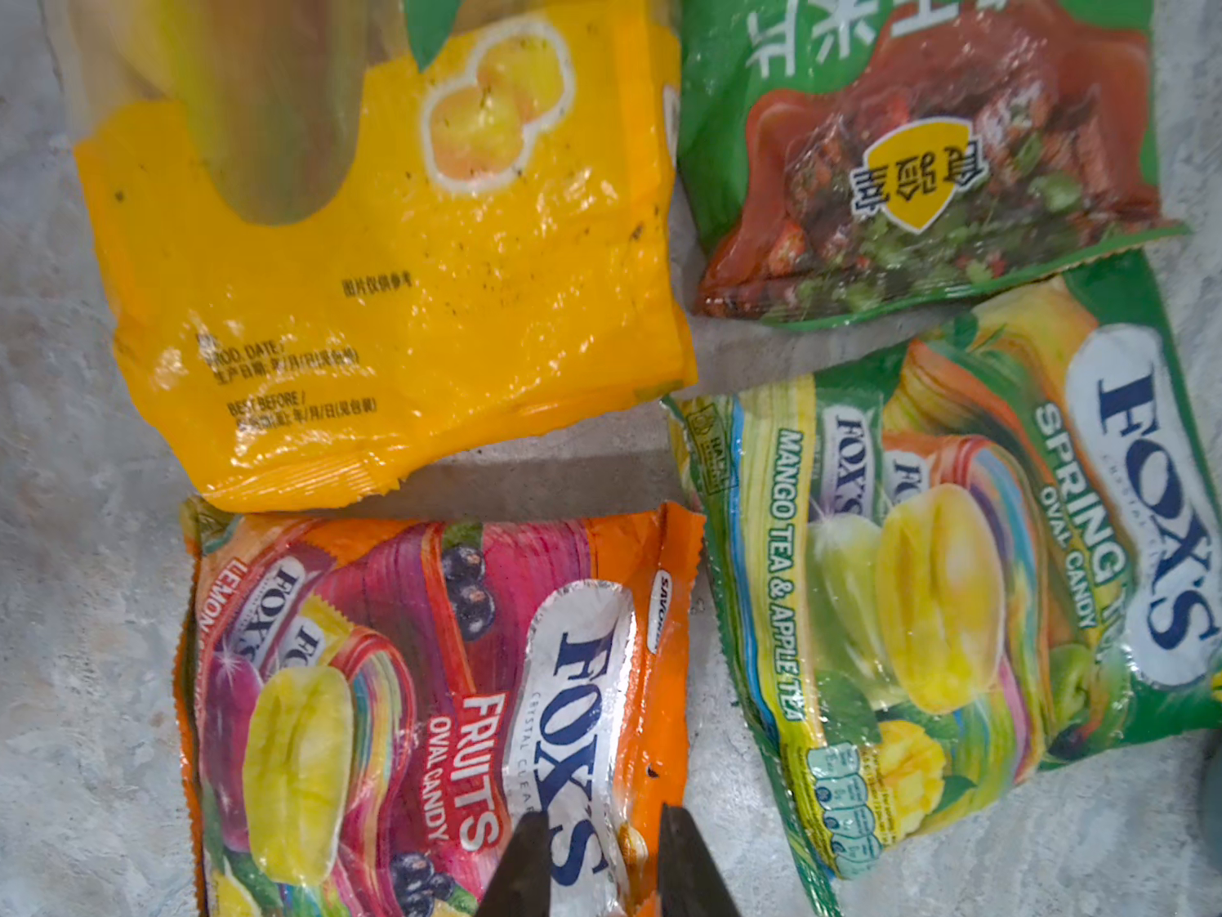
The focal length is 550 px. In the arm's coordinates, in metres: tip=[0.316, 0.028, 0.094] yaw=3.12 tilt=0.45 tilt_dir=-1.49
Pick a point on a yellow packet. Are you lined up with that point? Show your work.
Yellow packet: at (391, 280)
Spot straight below the gripper: (602, 770)
Error right in the image ≈ -0.048 m
Error up in the image ≈ 0.102 m
Image right, in the arm's axes = (cos(yaw), sin(yaw)) = (cos(3.12), sin(3.12)) = (-1.000, 0.022)
Image up, in the arm's axes = (-sin(yaw), cos(yaw)) = (-0.022, -1.000)
Move = error right × image right + error up × image up = -0.048 × (-1.000, 0.022) + 0.102 × (-0.022, -1.000) = (0.046, -0.103) m
New position = tip + move = (0.316, 0.028) + (0.046, -0.103) = (0.362, -0.075) m
Length of the move = √(0.046² + (-0.103)²) = 0.113 m
Lined up (within 0.02 m)? 0.113 ≥ 0.02, so no
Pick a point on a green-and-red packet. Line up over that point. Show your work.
Green-and-red packet: at (926, 154)
Spot straight below the gripper: (602, 770)
Error right in the image ≈ 0.084 m
Error up in the image ≈ 0.139 m
Image right, in the arm's axes = (cos(yaw), sin(yaw)) = (cos(3.12), sin(3.12)) = (-1.000, 0.022)
Image up, in the arm's axes = (-sin(yaw), cos(yaw)) = (-0.022, -1.000)
Move = error right × image right + error up × image up = 0.084 × (-1.000, 0.022) + 0.139 × (-0.022, -1.000) = (-0.087, -0.137) m
New position = tip + move = (0.316, 0.028) + (-0.087, -0.137) = (0.229, -0.109) m
Length of the move = √((-0.087)² + (-0.137)²) = 0.162 m
Lined up already (within 0.02 m)? 0.162 ≥ 0.02, so no
